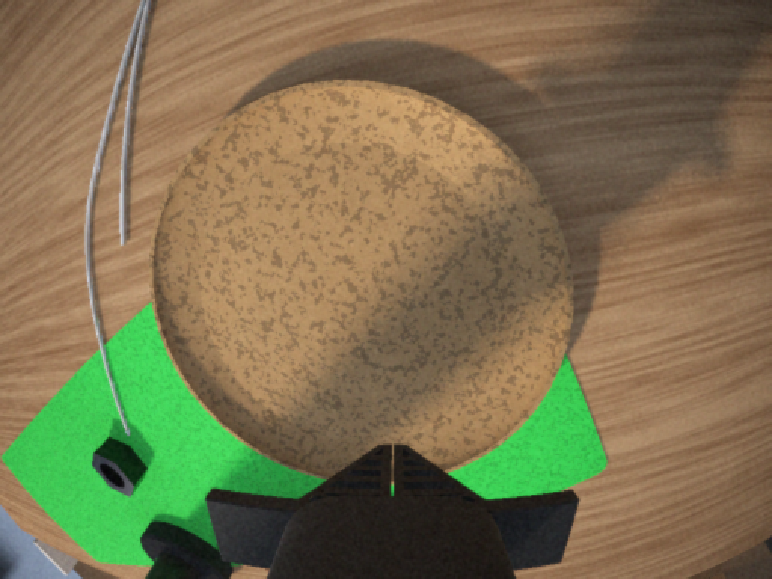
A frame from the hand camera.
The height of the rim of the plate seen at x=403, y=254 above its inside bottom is 1.1 cm.
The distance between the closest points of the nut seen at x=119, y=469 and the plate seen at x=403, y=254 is 11.5 cm.
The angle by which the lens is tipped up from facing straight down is 22°.
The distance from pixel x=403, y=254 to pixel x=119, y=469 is 24.3 cm.
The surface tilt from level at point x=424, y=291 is 0°.
